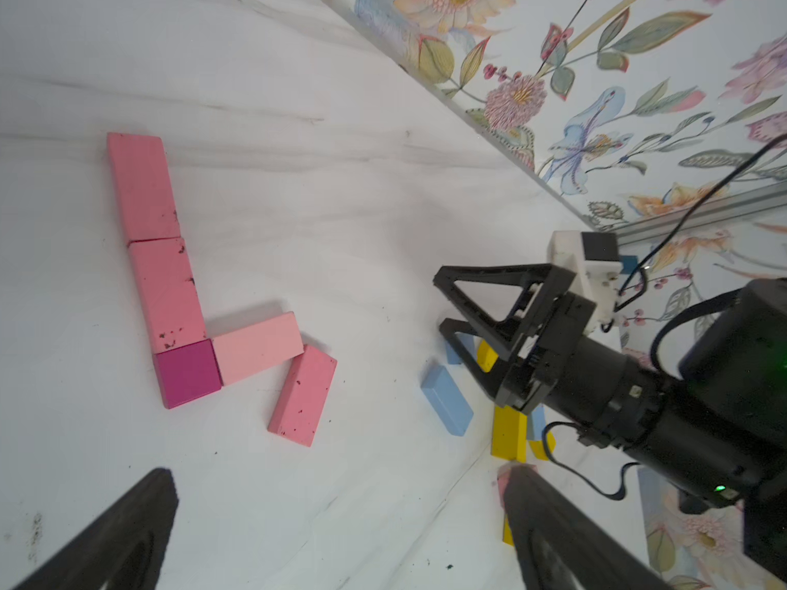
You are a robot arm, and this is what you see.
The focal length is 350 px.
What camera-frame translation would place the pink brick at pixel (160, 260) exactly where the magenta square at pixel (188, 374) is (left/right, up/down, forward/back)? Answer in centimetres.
1.6 centimeters right, 6.1 centimeters down, 0.1 centimeters back
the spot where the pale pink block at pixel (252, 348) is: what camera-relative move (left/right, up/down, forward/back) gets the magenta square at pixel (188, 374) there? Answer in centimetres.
3.1 centimeters right, 1.0 centimeters up, 2.5 centimeters forward
